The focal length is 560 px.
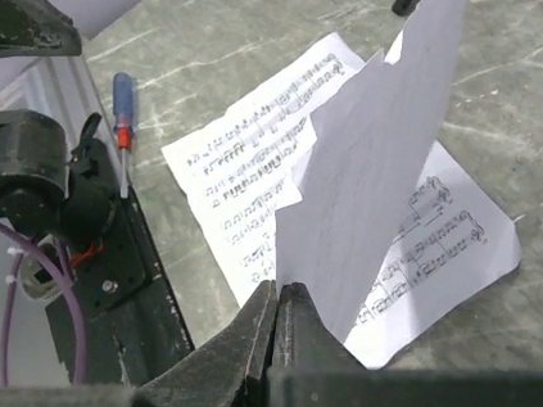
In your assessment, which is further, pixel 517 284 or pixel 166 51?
pixel 166 51

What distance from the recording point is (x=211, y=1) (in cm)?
65.2

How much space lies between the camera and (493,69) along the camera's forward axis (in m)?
0.45

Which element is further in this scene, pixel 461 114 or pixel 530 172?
pixel 461 114

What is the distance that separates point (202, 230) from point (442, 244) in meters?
0.22

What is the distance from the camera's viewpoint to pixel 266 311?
0.12 metres

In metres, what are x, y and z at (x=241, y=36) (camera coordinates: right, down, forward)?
(-0.030, -0.178, 0.603)

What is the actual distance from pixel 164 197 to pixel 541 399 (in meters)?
0.54

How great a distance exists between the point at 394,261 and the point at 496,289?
78 mm

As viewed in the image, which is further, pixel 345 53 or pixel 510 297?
pixel 345 53

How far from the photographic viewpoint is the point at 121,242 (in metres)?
0.54

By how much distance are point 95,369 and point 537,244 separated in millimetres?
380

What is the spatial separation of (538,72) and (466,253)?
0.16 meters

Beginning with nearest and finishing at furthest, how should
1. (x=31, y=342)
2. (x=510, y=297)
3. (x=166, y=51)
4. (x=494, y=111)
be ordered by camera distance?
1. (x=510, y=297)
2. (x=494, y=111)
3. (x=31, y=342)
4. (x=166, y=51)

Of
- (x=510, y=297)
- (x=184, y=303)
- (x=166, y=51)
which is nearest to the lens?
(x=510, y=297)

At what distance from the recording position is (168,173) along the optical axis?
0.56 metres

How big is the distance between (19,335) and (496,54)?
20.27 inches

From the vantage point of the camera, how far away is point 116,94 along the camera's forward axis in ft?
2.06

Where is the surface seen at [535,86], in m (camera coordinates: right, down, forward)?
(0.210, -0.093, 0.432)

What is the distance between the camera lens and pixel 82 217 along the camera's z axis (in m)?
0.52

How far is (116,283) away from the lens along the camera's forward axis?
1.711 ft

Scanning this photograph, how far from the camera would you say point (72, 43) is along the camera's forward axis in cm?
22.2

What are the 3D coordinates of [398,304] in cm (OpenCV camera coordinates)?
(9.5, 7.5, 40.7)
